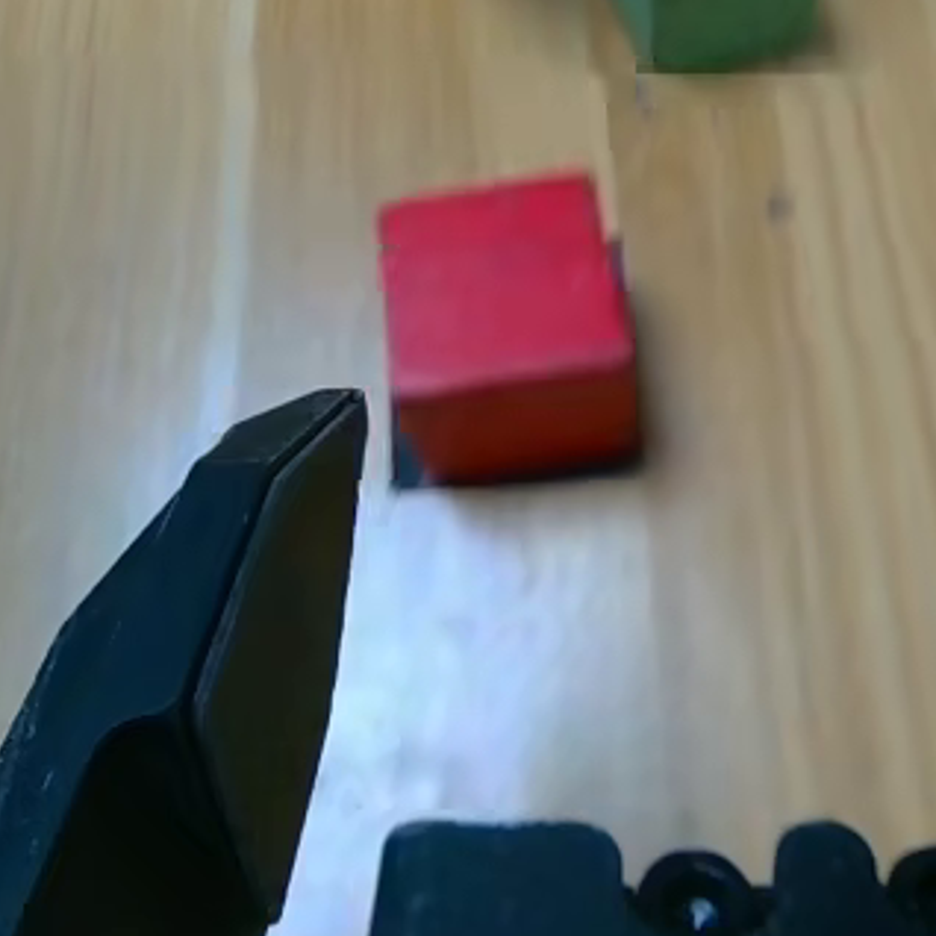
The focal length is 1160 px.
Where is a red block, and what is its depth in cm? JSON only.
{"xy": [507, 310], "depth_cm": 19.6}
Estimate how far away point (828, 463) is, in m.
0.221
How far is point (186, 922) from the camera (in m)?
0.086
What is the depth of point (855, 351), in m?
0.232
